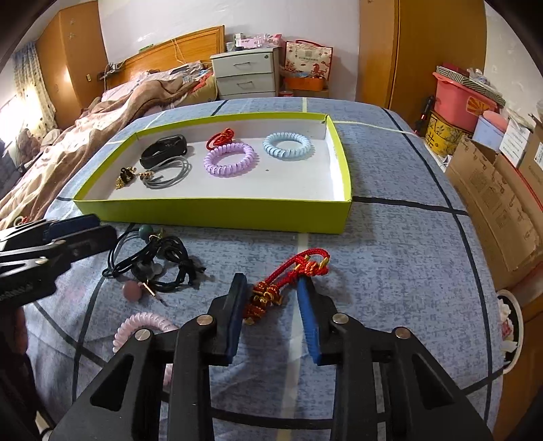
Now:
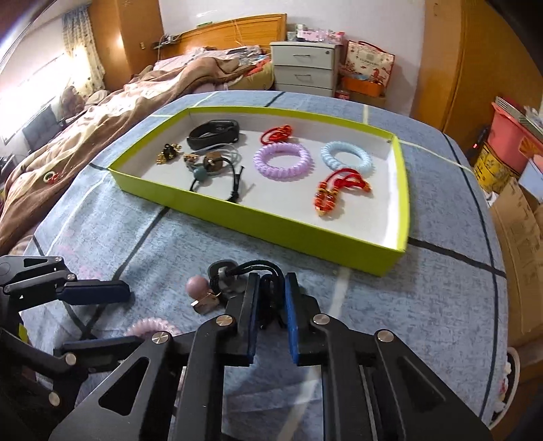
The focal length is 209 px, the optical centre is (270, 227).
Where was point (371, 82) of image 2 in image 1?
[313, 78]
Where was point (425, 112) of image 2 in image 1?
[369, 95]
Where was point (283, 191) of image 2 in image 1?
[235, 183]
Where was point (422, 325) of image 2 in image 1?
[391, 267]
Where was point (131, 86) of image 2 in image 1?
[82, 121]
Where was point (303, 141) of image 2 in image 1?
[246, 140]
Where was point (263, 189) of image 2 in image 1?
[217, 185]
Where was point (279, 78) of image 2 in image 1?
[222, 90]
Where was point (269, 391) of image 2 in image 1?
[261, 356]
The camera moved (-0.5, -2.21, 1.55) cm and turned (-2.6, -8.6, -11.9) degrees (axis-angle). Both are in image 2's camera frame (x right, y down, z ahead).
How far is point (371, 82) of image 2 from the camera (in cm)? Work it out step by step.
In image 1: (313, 78)
Lens distortion: too large to triangulate
Depth by eye ≈ 106.1 cm
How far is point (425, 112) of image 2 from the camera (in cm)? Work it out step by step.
In image 1: (369, 95)
Lens distortion: too large to triangulate
Depth by eye ≈ 83.1 cm
